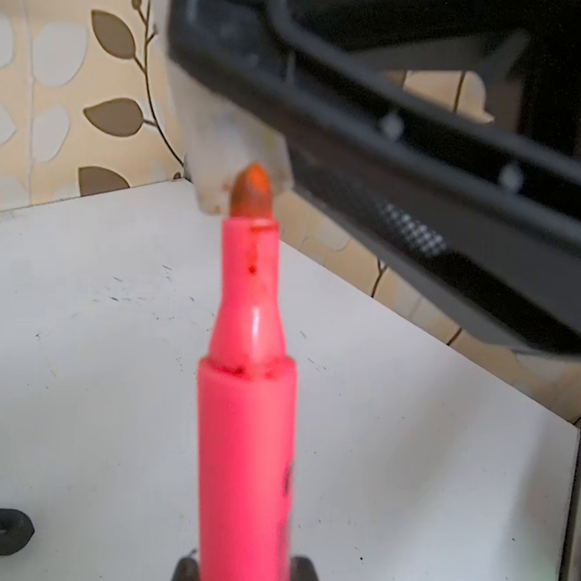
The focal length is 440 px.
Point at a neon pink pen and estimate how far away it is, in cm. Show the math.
Pixel: (248, 368)
Endpoints: (199, 446), (294, 446)
Apparent span = 294 − 199 = 95 px
Real span ≈ 1.4 cm
Distance from the camera = focal length × real span / apparent span = 440 × 1.4 / 95 = 6.5 cm
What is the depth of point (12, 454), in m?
0.331
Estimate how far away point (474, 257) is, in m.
0.060
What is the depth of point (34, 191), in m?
0.627
